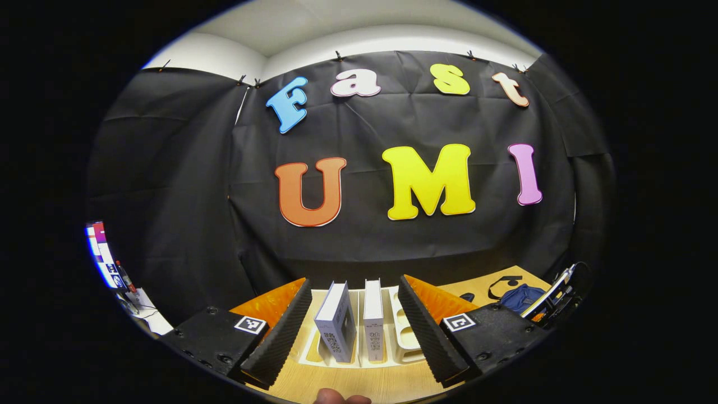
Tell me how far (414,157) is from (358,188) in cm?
23.5

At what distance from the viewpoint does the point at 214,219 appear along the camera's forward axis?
1.906ft

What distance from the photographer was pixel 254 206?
67.4cm

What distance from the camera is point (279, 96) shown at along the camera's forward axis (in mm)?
680

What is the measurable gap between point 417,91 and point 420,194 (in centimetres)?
49.5

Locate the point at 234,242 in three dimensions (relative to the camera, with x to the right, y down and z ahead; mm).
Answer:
(-572, 203, 661)

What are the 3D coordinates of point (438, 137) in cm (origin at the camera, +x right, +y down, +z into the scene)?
(29.5, -27.7, 55.9)

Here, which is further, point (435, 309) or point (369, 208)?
point (369, 208)

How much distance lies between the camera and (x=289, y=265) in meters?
0.671

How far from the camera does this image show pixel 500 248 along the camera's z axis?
53.3cm

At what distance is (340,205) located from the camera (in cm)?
63.3

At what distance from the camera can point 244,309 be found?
8.0 centimetres

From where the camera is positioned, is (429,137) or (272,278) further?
(272,278)

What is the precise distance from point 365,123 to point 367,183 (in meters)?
0.268

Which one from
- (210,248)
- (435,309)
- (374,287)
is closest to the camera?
(435,309)

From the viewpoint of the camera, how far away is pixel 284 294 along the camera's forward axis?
11.6cm

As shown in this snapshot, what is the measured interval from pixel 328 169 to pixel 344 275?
0.465 m
